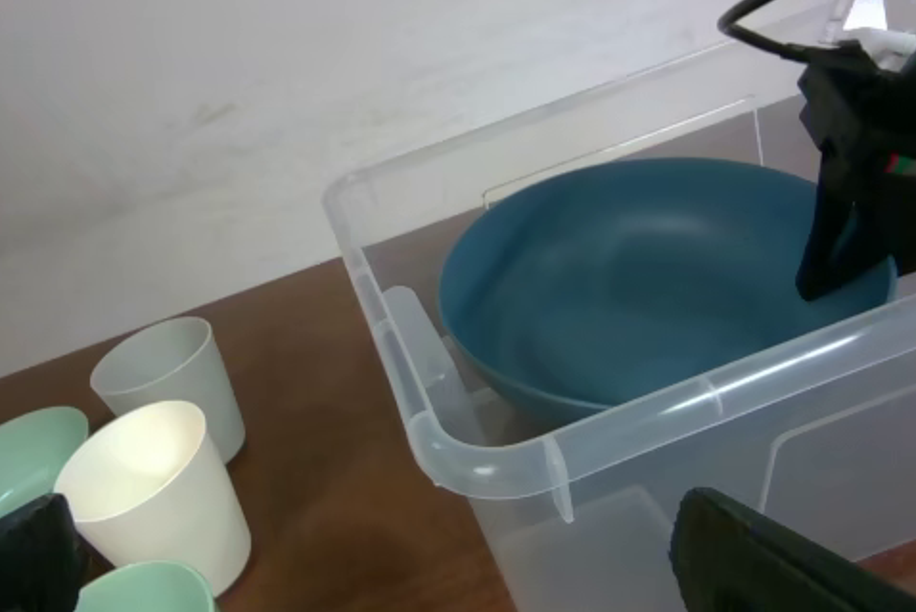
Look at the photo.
[request] What is the Euclidean distance from the gripper fingertips to the container at (834, 428)? (Unit: centimeters) No need to be exact.
[reply] Approximately 16 centimeters.
